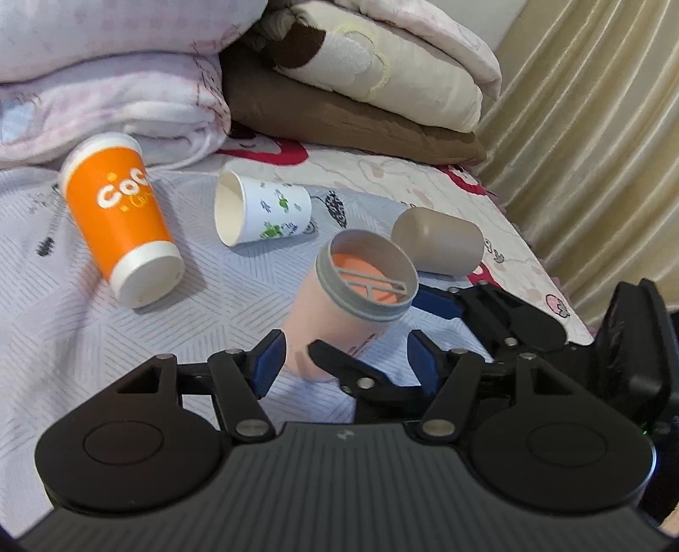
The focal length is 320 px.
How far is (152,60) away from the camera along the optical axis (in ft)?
0.820

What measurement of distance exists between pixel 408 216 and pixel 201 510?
35.8 centimetres

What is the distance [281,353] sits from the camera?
128mm

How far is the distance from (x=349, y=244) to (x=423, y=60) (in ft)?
1.626

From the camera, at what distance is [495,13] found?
878 millimetres

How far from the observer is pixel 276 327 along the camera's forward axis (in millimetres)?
256

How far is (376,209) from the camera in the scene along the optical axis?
1.459 ft

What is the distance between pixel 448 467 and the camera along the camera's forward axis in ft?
0.156

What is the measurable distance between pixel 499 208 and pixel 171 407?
85.6 centimetres

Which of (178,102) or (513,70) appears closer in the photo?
(178,102)

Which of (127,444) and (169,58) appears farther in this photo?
(169,58)

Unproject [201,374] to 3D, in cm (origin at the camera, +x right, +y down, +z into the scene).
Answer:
(-4.5, 3.7, 9.0)

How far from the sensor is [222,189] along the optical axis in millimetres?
294

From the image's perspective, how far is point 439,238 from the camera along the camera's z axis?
35.1cm

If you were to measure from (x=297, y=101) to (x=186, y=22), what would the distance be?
0.250 meters

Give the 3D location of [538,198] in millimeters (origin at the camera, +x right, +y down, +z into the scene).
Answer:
(687, -217, 944)

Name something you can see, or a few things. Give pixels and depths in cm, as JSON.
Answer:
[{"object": "beige cap", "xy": [437, 246], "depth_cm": 35.2}, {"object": "curtain", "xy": [594, 149], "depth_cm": 72.6}, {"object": "pink shaker cup", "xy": [340, 314], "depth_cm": 17.1}, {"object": "orange cup", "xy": [123, 221], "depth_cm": 18.3}, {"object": "white patterned paper cup", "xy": [263, 208], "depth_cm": 27.0}]

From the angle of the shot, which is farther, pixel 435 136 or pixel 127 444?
pixel 435 136
